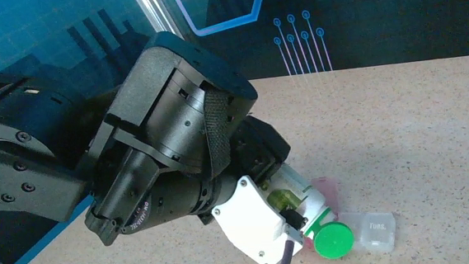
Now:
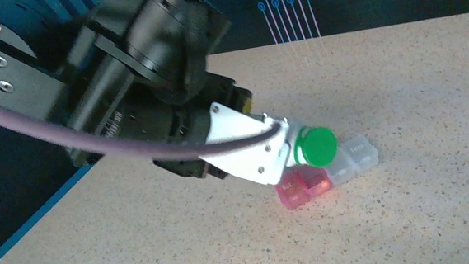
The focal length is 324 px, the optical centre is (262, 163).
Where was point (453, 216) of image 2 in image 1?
[459, 249]
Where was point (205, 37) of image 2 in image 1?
moved
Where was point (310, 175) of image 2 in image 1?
hidden
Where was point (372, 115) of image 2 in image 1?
[382, 148]
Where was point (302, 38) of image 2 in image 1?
[315, 71]
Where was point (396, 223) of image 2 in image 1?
[405, 254]
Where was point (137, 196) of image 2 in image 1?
hidden
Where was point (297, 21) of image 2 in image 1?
[310, 56]
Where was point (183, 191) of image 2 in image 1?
hidden
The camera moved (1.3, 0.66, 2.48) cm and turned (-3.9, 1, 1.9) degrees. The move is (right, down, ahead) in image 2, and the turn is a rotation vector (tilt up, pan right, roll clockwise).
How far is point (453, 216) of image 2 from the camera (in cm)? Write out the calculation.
Same point in image 1: (459, 249)
Lens distortion: small
Corrected for the turn = (459, 249) rotated by (3.9, -1, -1.9) degrees = (451, 219)
Disparity in y = 219 − 216 = 3 px, too small to triangulate
Depth by eye ≈ 27.8 cm
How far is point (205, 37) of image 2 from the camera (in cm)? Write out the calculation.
Same point in image 1: it moved, so can't triangulate
Depth by eye ≈ 20.5 cm
